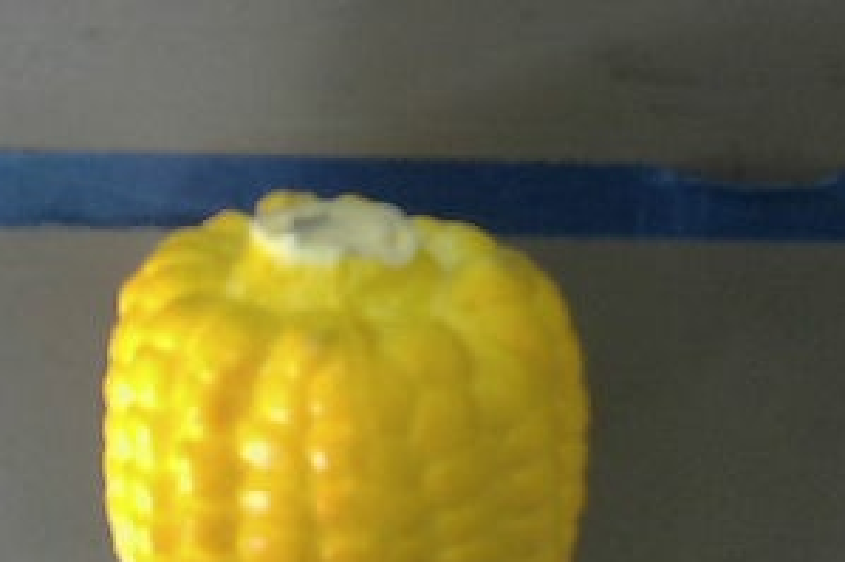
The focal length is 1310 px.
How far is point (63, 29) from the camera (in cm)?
15.5
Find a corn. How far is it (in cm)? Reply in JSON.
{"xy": [349, 408], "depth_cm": 12.1}
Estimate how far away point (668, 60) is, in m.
0.16
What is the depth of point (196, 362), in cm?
12.8
